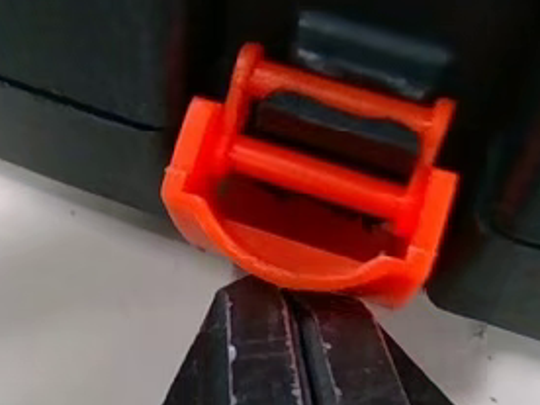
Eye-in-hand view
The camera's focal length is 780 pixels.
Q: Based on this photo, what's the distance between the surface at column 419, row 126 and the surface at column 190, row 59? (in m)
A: 0.023 m
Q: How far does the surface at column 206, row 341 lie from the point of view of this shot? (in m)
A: 0.087 m
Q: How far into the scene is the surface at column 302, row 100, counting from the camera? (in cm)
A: 7.9 cm
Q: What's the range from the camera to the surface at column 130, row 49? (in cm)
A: 7.6 cm
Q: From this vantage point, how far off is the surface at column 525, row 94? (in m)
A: 0.071 m
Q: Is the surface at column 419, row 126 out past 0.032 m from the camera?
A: yes
